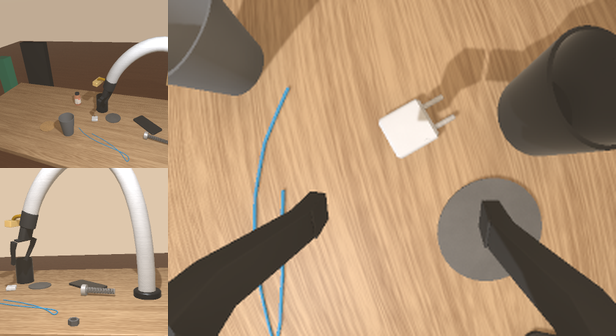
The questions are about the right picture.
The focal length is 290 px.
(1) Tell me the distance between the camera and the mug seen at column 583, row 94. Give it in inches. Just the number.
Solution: 7.8
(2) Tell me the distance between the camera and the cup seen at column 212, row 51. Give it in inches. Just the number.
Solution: 6.7
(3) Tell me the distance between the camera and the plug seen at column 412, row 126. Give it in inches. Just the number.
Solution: 9.0
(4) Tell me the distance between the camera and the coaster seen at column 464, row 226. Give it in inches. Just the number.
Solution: 9.3
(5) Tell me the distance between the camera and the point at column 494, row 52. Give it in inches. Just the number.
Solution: 9.2
